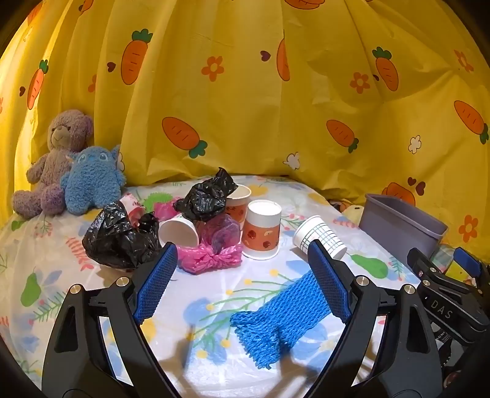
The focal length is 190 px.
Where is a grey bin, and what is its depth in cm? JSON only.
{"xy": [400, 227], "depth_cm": 27.5}
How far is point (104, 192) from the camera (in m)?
0.370
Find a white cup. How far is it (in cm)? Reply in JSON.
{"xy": [262, 220], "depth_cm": 27.1}
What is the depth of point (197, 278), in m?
0.242
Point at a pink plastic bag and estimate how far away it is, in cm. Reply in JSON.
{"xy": [218, 250], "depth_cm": 25.1}
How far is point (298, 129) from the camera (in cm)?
52.9
